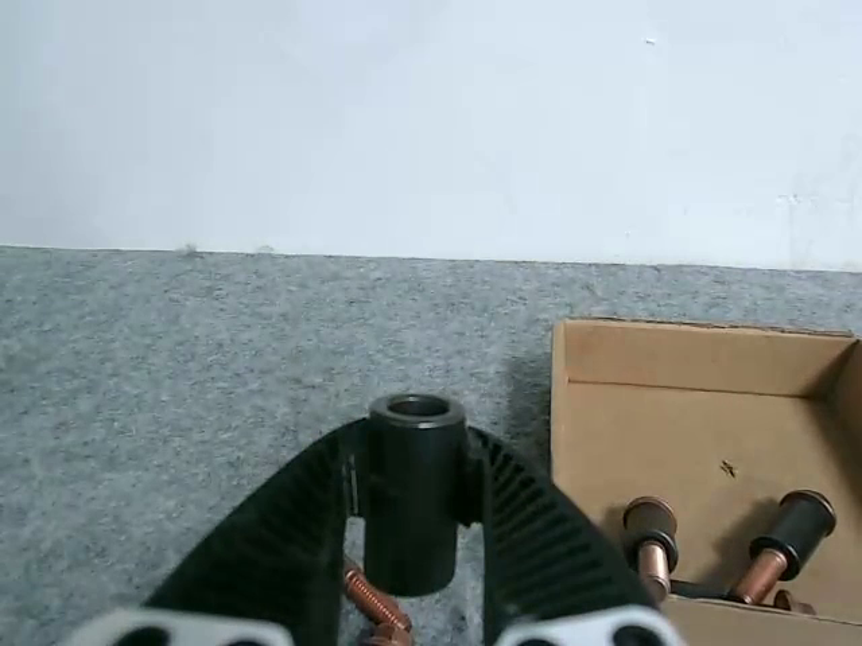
Give me the width of the dark cylindrical metal sleeve located at (418,431), please. (Unit: cm)

1.7 cm.

How long is the dark cylindrical metal sleeve located at (418,431), measured along its longest visible side? (Unit: cm)

4.0 cm.

What's the depth to the dark cylindrical metal sleeve located at (418,431)? (Unit: cm)

11.5 cm.

